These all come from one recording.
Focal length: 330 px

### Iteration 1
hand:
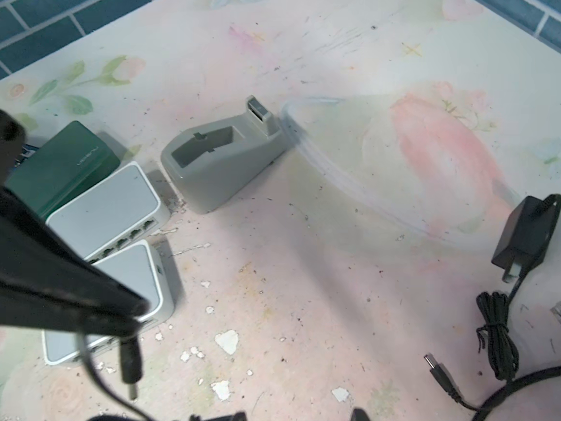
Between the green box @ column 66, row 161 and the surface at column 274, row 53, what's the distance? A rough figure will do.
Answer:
27 centimetres.
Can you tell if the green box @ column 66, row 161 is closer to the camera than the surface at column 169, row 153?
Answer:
No.

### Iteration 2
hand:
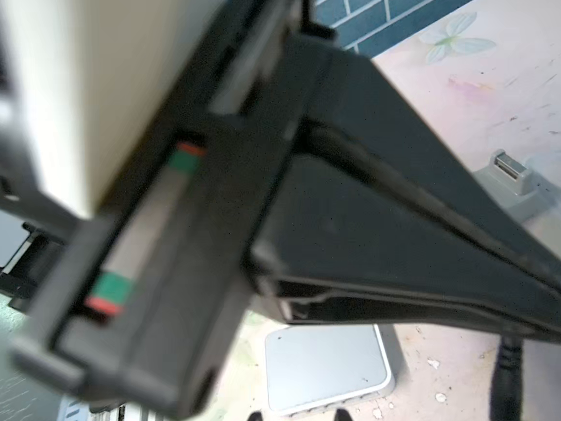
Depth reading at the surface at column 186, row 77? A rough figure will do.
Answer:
7 centimetres.
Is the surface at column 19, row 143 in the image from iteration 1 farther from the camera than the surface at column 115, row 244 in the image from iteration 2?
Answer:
Yes.

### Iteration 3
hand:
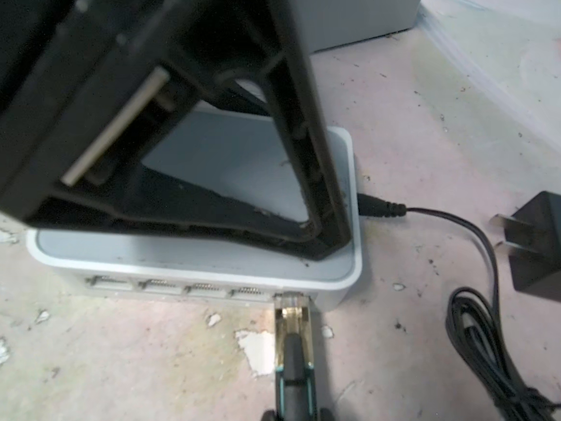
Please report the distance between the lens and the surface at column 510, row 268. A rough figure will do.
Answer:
14 centimetres.

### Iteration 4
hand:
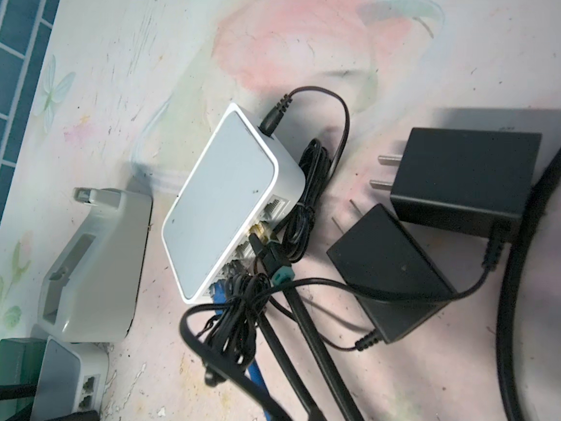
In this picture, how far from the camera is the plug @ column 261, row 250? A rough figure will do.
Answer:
17 centimetres.

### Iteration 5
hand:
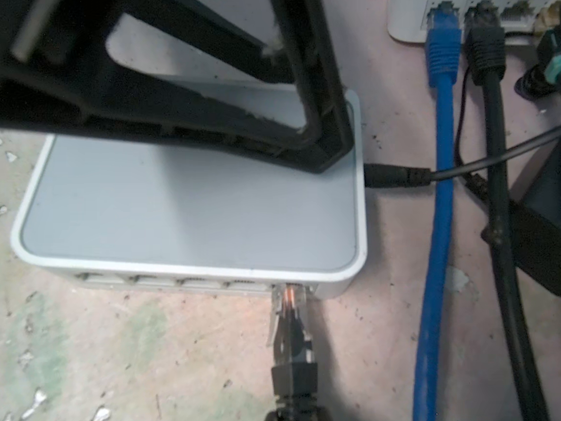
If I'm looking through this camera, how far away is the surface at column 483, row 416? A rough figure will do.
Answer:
10 centimetres.
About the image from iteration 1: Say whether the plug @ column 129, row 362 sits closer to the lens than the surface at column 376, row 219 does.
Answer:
Yes.
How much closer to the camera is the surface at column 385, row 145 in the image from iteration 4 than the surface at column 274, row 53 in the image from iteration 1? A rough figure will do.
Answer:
26 centimetres.
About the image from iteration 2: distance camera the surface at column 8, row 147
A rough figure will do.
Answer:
7 centimetres.
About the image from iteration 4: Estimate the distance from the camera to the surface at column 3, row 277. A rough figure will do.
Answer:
46 centimetres.
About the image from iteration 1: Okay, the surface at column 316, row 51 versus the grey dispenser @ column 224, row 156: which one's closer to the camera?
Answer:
The grey dispenser @ column 224, row 156.
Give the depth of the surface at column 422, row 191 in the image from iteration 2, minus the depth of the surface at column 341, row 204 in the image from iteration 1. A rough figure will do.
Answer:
-26 centimetres.
